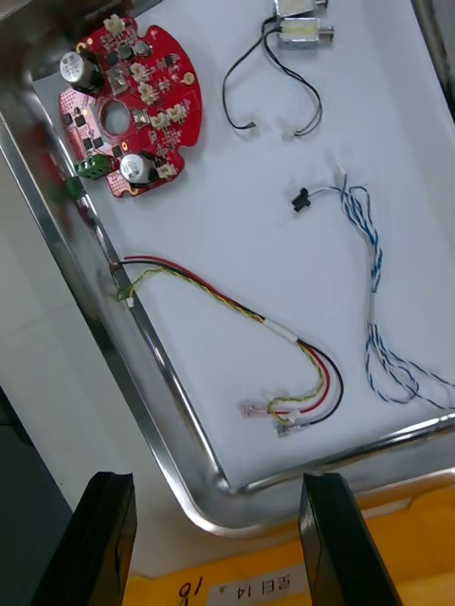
Operator: Tell me how far into the scene the board near (124, 108) sits, measured from the camera. Use a full sentence.
Robot: From the viewpoint of this photo, the board near (124, 108) is 0.218 m away.
Operator: Tell me how far into the scene point (17, 404) sits, measured from the camera. Use a full sentence.
Robot: From the viewpoint of this photo, point (17, 404) is 0.283 m away.
Operator: Tell me how far into the scene point (209, 254) sits, measured from the camera. Use a full sentence.
Robot: From the viewpoint of this photo, point (209, 254) is 0.236 m away.
Operator: Tell me how far into the scene point (291, 481) sits, measured from the camera. Use a full sentence.
Robot: From the viewpoint of this photo, point (291, 481) is 0.254 m away.
Operator: Tell me how far into the scene point (89, 262) sits, measured from the camera. Use a full sentence.
Robot: From the viewpoint of this photo, point (89, 262) is 0.230 m away.
Operator: Tell me how far into the scene point (375, 489) sits, measured from the camera. Use a full sentence.
Robot: From the viewpoint of this photo, point (375, 489) is 0.228 m away.
